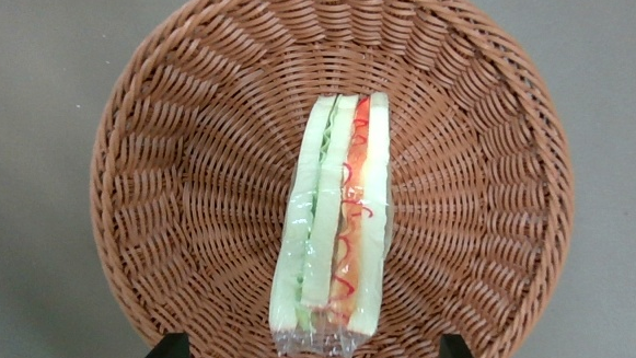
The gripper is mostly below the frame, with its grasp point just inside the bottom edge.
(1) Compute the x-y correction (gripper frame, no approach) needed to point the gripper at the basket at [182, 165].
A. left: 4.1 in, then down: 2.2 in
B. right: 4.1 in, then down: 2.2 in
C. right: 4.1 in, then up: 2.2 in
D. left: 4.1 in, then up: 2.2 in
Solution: D
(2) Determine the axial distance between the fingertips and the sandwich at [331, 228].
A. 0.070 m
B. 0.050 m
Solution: B
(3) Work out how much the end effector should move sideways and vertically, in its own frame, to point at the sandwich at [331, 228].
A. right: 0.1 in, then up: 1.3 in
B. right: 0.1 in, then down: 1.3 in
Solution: A
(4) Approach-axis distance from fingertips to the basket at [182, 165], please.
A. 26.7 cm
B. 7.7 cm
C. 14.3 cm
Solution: C
